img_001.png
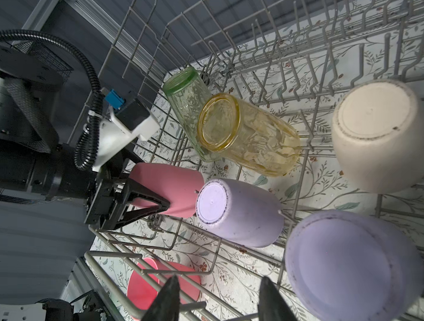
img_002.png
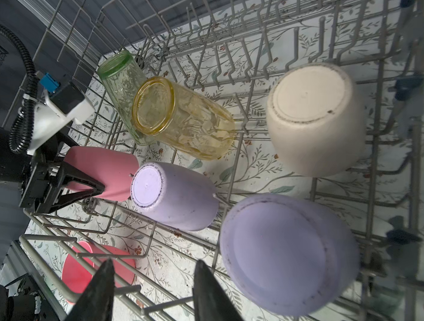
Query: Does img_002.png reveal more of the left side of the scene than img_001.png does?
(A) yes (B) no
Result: B
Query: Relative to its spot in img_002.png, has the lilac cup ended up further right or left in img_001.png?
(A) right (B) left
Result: A
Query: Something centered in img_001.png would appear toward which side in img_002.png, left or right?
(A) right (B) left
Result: B
